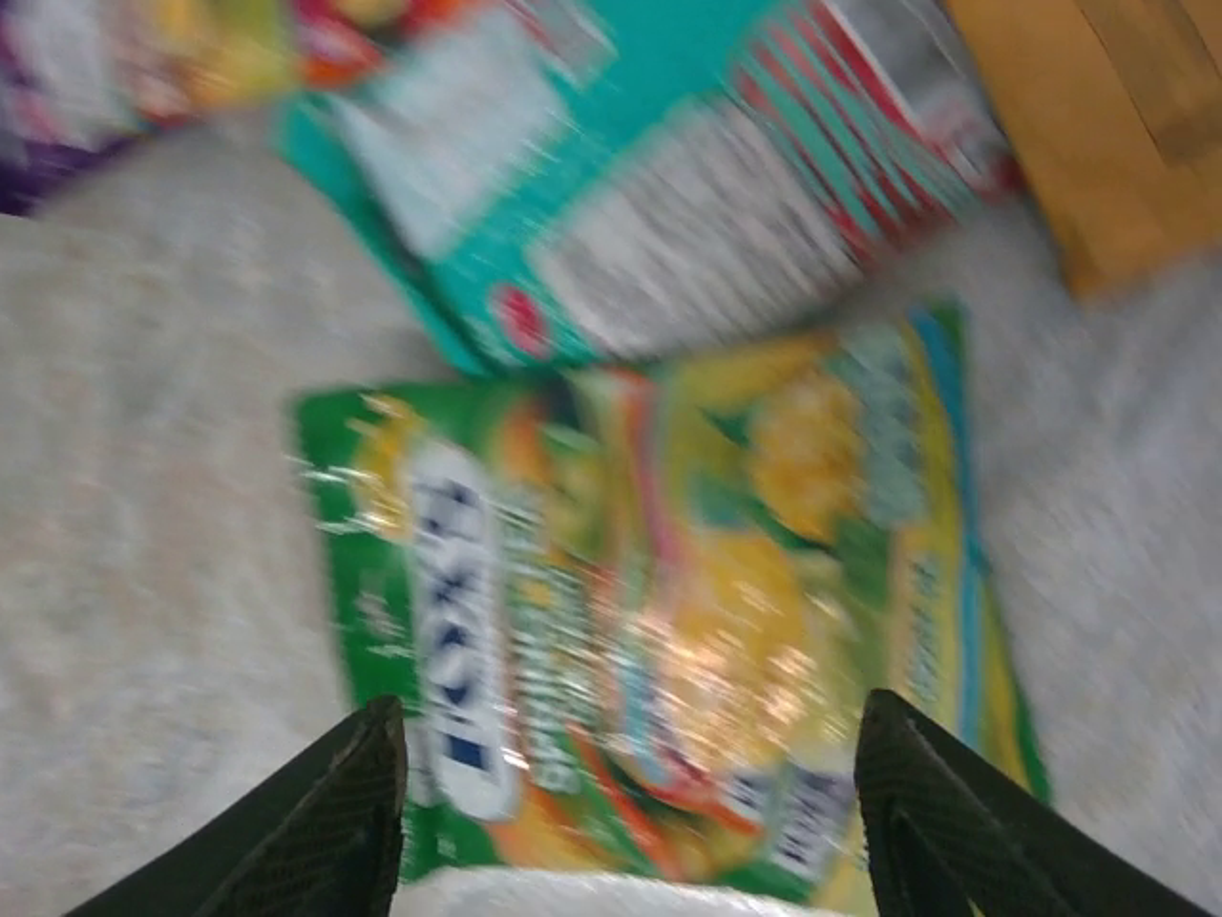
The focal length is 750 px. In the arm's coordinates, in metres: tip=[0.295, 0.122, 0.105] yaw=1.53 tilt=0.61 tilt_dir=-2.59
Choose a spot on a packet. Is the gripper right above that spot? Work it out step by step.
Packet: at (634, 587)
Where the gripper would land: (744, 642)
Error right in the picture ≈ -0.023 m
Error up in the picture ≈ 0.010 m
Picture right, in the arm's axes = (cos(yaw), sin(yaw)) = (cos(1.53), sin(1.53)) = (0.041, 0.999)
Picture up, in the arm's axes = (-sin(yaw), cos(yaw)) = (-0.999, 0.041)
Move = error right × picture right + error up × picture up = -0.023 × (0.041, 0.999) + 0.010 × (-0.999, 0.041) = (-0.011, -0.023) m
Goal = tip + move = (0.295, 0.122) + (-0.011, -0.023) = (0.284, 0.099) m
Distance to move = √((-0.011)² + (-0.023)²) = 0.025 m
Lined up (within 0.02 m)? 0.025 ≥ 0.02, so no
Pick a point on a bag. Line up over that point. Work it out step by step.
Bag: at (1104, 86)
Where the gripper would land: (744, 642)
Error right in the picture ≈ 0.067 m
Error up in the picture ≈ 0.104 m
Picture right, in the arm's axes = (cos(yaw), sin(yaw)) = (cos(1.53), sin(1.53)) = (0.041, 0.999)
Picture up, in the arm's axes = (-sin(yaw), cos(yaw)) = (-0.999, 0.041)
Move = error right × picture right + error up × picture up = 0.067 × (0.041, 0.999) + 0.104 × (-0.999, 0.041) = (-0.101, 0.071) m
Goal = tip + move = (0.295, 0.122) + (-0.101, 0.071) = (0.194, 0.193) m
Distance to move = √((-0.101)² + 0.071²) = 0.123 m
Lined up to begin with (within 0.02 m)? 0.123 ≥ 0.02, so no
